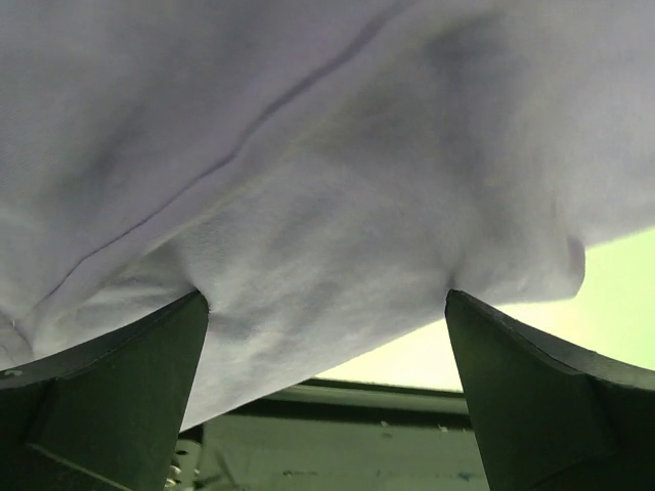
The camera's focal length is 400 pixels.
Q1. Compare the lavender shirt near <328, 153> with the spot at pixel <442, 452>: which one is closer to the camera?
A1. lavender shirt near <328, 153>

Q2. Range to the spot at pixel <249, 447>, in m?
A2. 0.228

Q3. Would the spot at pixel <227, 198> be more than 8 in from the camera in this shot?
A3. No.

